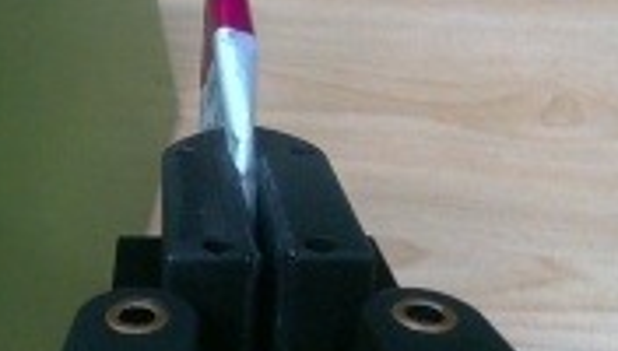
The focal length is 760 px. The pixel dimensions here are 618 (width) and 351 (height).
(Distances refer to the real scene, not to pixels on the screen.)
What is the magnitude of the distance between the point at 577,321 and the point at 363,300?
0.449ft

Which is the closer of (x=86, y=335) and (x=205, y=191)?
(x=86, y=335)

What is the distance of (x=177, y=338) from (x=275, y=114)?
0.18 m

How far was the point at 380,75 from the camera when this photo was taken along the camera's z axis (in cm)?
25.9

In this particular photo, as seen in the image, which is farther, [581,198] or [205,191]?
[581,198]

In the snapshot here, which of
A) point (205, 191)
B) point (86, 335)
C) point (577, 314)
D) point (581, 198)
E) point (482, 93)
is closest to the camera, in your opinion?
point (86, 335)

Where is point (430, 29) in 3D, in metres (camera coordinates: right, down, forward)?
(0.040, -0.050, 0.273)

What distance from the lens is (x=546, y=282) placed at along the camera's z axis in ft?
0.68

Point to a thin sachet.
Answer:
(226, 43)

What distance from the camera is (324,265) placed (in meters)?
0.08

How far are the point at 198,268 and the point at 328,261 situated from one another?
13 millimetres

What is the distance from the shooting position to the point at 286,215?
0.09 metres

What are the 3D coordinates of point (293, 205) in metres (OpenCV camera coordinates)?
(-0.002, 0.003, 0.088)

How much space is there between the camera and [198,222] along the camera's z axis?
0.279ft

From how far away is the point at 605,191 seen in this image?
0.744ft

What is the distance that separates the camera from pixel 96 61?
172 mm

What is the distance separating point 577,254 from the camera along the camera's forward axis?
21.4 cm
